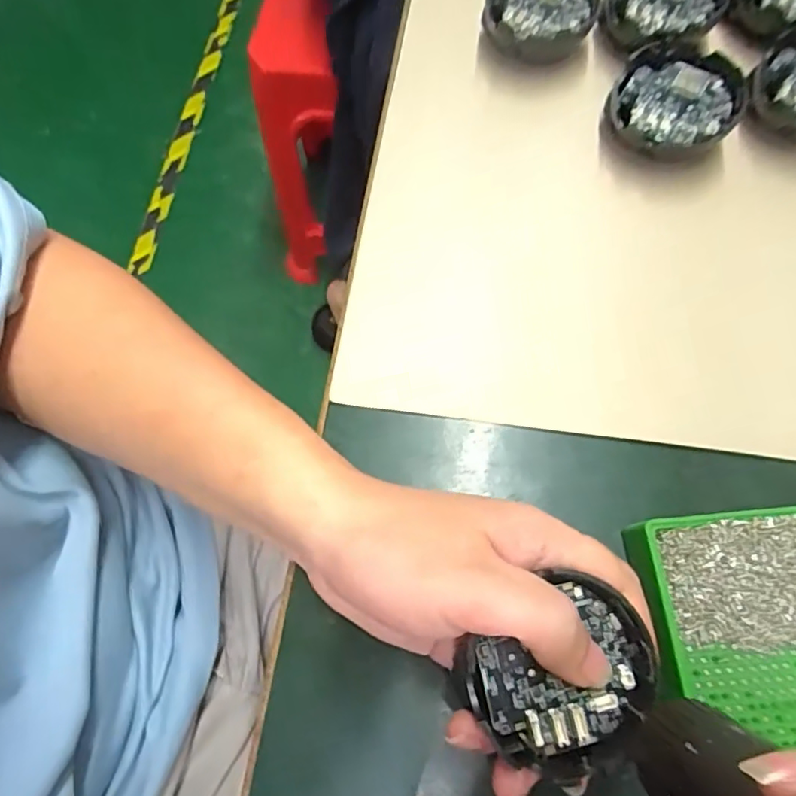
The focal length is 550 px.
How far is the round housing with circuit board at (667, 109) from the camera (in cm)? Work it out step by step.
Edge pixels: (605, 104), (747, 104)
Real size ≈ 8.5 cm
Size in the image = 747 − 605 = 142 px
Depth = focal length × real size / size in the image = 550 × 8.5 / 142 = 32.9 cm
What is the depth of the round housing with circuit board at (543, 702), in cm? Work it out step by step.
Edge pixels: (491, 741), (640, 616)
Real size ≈ 7.3 cm
Size in the image = √((640 − 491)² + (741 − 616)²) = 194 px
Depth = focal length × real size / size in the image = 550 × 7.3 / 194 = 20.7 cm
